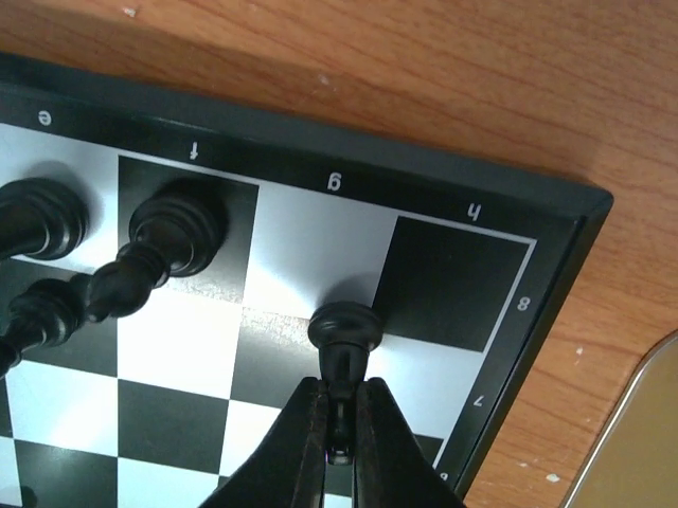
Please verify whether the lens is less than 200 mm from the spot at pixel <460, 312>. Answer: yes
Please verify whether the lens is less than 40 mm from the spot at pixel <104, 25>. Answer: no
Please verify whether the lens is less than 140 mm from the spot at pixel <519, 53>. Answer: yes
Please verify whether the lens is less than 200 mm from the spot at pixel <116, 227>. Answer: yes
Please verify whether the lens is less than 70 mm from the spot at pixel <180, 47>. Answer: no
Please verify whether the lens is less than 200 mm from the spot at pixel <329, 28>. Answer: yes
